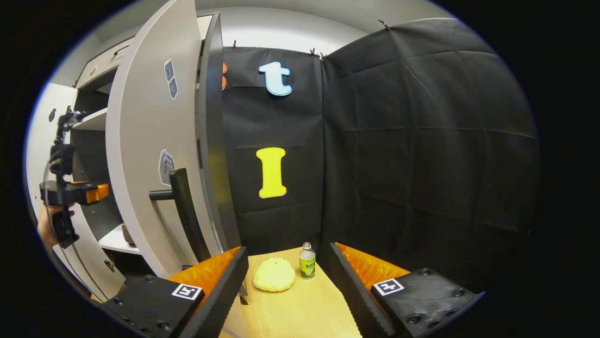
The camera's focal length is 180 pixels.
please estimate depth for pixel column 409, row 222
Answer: 0.640m
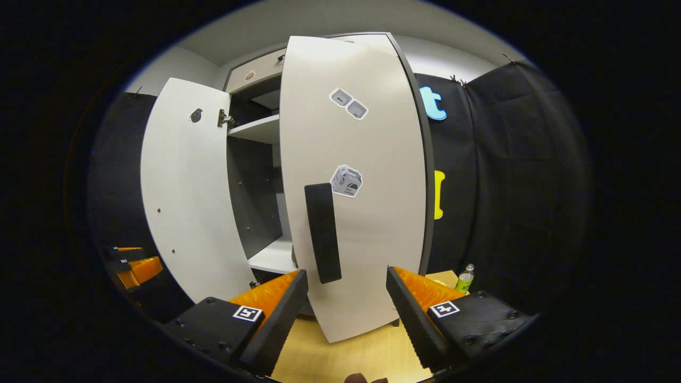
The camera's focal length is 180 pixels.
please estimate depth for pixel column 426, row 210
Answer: 0.321m
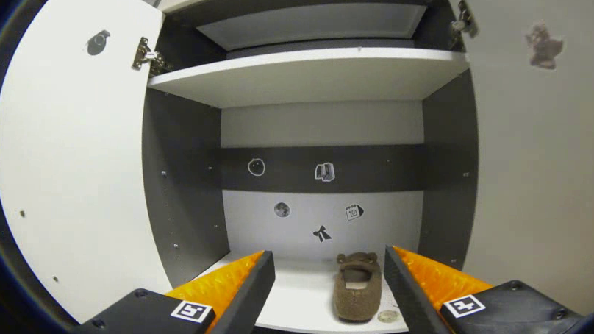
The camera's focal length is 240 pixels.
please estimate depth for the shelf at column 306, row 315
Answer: 0.341m
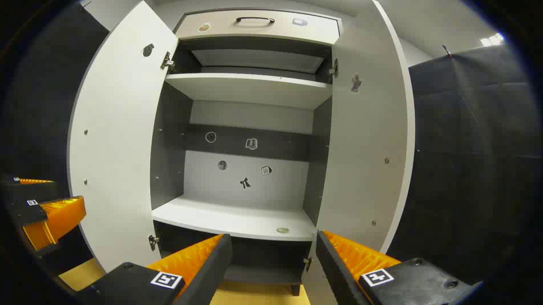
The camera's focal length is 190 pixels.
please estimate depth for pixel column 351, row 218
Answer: 0.279m
